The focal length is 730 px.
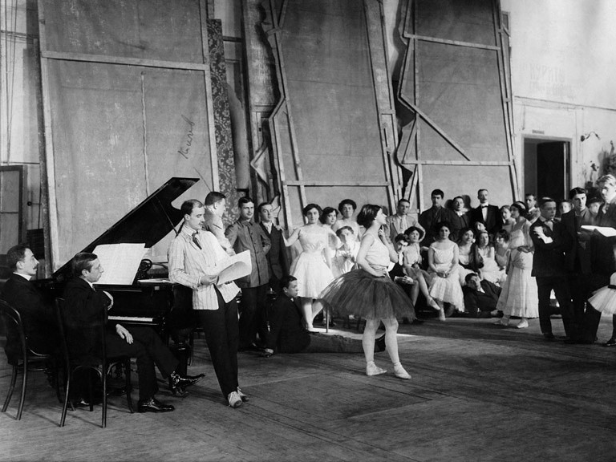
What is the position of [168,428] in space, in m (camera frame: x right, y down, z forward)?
(-0.83, 1.17, 4.31)

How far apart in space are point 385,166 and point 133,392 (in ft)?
20.1

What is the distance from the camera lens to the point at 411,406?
15.6ft

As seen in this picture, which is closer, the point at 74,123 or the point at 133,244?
the point at 133,244

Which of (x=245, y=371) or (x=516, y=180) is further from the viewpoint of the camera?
(x=516, y=180)

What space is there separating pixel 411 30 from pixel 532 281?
4800mm

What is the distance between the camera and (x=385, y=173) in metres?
10.6

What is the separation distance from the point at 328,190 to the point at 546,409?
571cm

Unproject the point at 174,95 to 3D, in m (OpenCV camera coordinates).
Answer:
(-1.63, -1.66, 8.87)

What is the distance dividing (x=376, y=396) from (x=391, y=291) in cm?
87

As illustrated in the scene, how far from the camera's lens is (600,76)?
12.3 meters

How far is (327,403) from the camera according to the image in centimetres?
485

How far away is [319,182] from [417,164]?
1.79 meters

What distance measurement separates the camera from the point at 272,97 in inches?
389

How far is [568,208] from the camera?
9.49 meters

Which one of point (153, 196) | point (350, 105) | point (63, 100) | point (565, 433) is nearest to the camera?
point (565, 433)

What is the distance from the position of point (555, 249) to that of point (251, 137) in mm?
4253

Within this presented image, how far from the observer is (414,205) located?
10713 mm

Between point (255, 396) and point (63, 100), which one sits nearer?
point (255, 396)

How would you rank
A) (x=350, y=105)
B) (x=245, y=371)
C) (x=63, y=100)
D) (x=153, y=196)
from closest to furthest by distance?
(x=153, y=196), (x=245, y=371), (x=63, y=100), (x=350, y=105)

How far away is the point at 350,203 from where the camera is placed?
9219 mm

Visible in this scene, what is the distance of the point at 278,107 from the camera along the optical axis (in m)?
9.69

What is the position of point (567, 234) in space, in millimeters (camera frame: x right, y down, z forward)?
(2601, 36, 7284)
